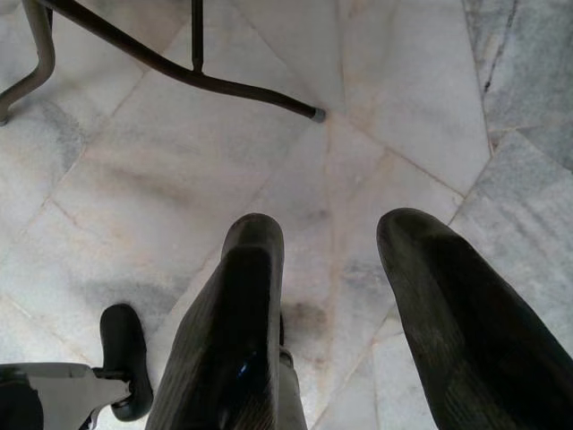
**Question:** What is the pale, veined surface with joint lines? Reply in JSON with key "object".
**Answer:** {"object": "marble floor"}

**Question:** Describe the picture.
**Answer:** Two dark gripper fingers point out over a pale marble floor, with bent metal tubing at the top left and a black wheel-like part at the bottom left.

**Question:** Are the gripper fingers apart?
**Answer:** Yes, there is a gap between the two fingers.

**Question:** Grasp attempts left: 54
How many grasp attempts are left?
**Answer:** 54 grasp attempts

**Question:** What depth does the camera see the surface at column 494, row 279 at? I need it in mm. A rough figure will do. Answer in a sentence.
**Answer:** That's 66mm.

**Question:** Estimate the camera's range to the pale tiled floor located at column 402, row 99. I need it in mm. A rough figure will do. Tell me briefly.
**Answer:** Close to 674mm.

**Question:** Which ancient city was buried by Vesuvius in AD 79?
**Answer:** Pompeii

